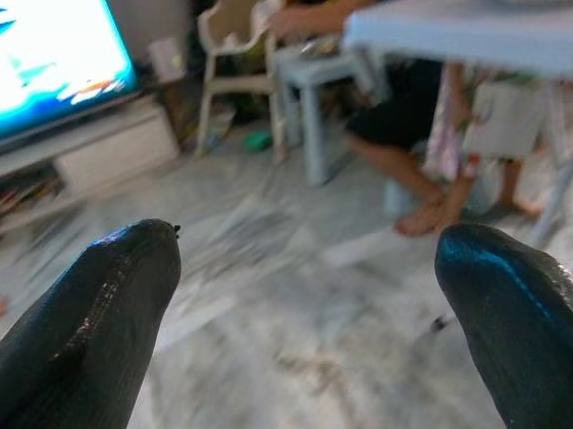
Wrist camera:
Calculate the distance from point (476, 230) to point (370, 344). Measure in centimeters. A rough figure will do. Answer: around 103 centimeters
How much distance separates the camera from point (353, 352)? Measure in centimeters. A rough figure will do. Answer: around 104 centimeters
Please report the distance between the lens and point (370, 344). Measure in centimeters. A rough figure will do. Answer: around 105 centimeters
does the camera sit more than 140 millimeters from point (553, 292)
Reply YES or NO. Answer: NO
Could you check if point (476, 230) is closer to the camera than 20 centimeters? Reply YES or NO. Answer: YES
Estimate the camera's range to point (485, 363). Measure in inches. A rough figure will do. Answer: around 3 inches
